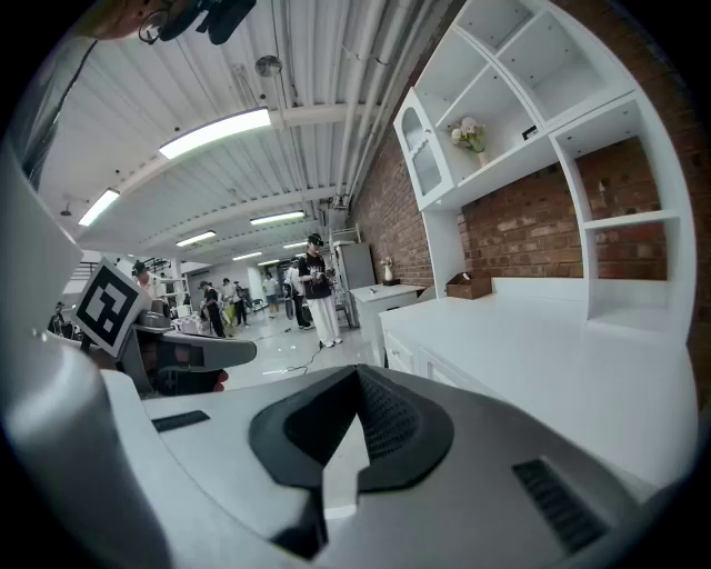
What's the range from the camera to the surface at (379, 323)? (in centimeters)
Approx. 143.0 cm
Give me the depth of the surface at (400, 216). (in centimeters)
Approx. 172.7 cm
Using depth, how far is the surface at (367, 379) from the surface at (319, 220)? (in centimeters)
Approx. 465.5 cm
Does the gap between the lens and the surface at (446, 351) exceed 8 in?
Yes
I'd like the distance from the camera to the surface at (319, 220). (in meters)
Approx. 4.280 m
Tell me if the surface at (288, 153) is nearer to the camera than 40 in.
No
